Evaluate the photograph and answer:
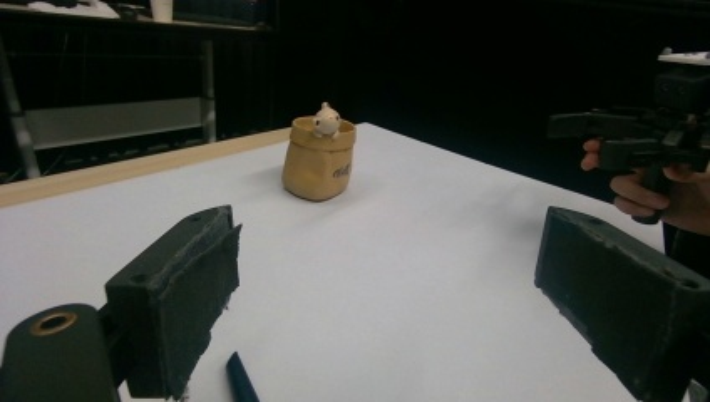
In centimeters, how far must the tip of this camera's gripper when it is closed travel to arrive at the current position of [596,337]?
6.0

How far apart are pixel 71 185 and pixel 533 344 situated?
1.567 ft

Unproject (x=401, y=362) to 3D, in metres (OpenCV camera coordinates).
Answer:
(0.030, 0.105, 0.237)

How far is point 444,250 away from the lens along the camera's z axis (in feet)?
1.189

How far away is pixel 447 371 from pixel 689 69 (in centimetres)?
34.9

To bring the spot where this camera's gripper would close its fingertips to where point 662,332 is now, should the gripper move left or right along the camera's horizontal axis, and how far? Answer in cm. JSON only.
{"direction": "right", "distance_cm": 4.8}

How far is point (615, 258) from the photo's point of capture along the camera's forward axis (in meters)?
0.078

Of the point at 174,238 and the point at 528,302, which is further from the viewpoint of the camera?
the point at 528,302

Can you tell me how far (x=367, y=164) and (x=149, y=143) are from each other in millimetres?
1739

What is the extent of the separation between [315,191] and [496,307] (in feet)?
0.702

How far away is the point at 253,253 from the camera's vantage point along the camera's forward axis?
31.3 centimetres

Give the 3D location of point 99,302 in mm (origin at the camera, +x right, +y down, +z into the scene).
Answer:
(-171, 68, 242)

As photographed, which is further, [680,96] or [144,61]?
[144,61]

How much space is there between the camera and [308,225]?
366 millimetres

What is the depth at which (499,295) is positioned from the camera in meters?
0.312

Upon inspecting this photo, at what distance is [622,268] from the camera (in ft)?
0.250

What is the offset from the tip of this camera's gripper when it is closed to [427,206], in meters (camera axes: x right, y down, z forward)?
(0.078, -0.001, 0.327)

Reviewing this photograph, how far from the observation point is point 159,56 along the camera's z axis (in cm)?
161.6

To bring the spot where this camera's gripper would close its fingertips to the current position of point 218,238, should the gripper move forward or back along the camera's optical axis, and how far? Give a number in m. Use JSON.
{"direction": "back", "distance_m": 0.038}

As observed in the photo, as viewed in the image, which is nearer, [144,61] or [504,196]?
[504,196]

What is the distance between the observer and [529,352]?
0.261 m

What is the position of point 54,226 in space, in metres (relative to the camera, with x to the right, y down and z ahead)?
(-0.253, 0.022, 0.303)

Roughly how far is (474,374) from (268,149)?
40.3cm

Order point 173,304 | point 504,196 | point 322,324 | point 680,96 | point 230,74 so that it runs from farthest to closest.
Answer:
point 230,74 > point 504,196 > point 680,96 > point 322,324 > point 173,304

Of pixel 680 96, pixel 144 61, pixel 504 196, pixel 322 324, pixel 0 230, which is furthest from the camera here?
pixel 144 61

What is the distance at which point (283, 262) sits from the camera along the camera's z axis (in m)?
0.310

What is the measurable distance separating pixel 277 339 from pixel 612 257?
0.208 meters
